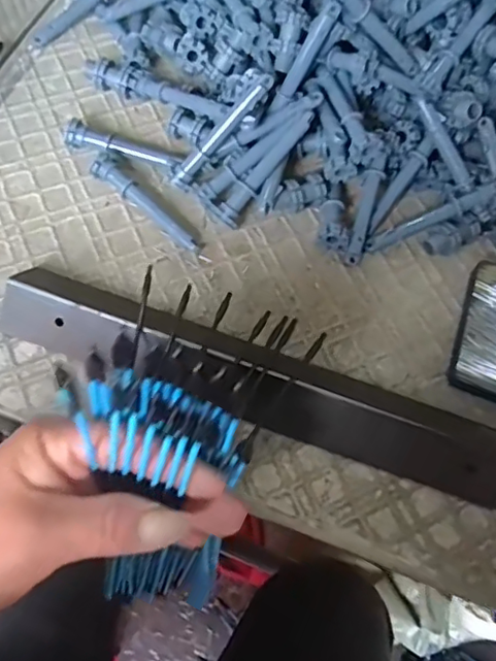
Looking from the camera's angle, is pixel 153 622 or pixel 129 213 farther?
pixel 153 622

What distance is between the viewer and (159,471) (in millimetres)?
240

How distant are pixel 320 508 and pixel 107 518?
0.486ft

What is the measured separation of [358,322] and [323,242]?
0.203ft

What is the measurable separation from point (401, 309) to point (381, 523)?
0.456 ft

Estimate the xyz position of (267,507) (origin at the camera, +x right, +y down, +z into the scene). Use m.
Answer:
(0.011, 0.101, 0.338)

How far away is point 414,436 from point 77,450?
195 mm

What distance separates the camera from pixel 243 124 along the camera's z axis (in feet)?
1.274

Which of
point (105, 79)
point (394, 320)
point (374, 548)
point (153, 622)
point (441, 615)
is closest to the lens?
point (374, 548)

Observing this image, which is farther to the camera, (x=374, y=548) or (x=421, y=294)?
(x=421, y=294)

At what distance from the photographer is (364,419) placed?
346mm

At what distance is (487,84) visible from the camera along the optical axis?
0.409m

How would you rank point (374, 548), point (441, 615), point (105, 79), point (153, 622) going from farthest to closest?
point (153, 622), point (441, 615), point (105, 79), point (374, 548)

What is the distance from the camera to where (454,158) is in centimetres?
40.7

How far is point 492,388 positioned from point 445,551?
101mm

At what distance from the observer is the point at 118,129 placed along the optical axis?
1.446ft

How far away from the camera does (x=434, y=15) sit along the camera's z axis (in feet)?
1.331

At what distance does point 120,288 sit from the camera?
38.7 cm

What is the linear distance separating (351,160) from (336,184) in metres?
0.023

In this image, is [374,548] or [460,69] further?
[460,69]

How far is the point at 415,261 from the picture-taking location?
41.3cm

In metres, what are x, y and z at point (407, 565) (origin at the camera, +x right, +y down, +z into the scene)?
(0.089, 0.131, 0.331)

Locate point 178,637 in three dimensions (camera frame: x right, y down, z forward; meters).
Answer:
(-0.113, 0.501, 0.976)
